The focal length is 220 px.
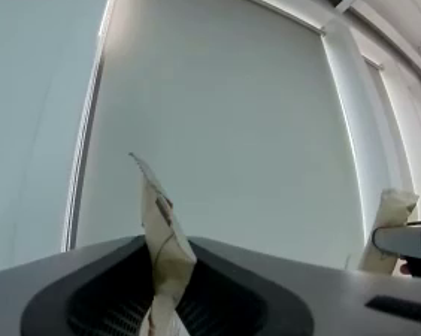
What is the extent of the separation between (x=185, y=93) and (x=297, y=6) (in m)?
1.262

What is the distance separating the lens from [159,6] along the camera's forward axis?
36.41 inches

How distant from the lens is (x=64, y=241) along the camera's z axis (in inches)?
20.43

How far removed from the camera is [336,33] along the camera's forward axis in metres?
1.534

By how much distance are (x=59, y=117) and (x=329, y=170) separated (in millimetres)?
1282

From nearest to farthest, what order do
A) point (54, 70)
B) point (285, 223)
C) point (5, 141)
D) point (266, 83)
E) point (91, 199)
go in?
point (5, 141) → point (54, 70) → point (91, 199) → point (285, 223) → point (266, 83)

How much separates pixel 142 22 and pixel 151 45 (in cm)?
14.1

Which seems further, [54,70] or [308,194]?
[308,194]

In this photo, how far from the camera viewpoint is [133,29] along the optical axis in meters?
0.832

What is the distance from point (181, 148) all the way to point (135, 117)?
20.7 cm

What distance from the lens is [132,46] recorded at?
0.811 meters

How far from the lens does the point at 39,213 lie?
45.3 centimetres

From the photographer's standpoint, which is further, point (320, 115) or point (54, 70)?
point (320, 115)

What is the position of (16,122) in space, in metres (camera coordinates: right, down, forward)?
(-0.504, -0.101, 0.448)

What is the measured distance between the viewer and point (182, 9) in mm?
992

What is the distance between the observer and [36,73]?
1.608 ft

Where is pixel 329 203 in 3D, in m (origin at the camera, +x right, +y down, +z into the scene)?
(0.616, 0.196, 1.164)
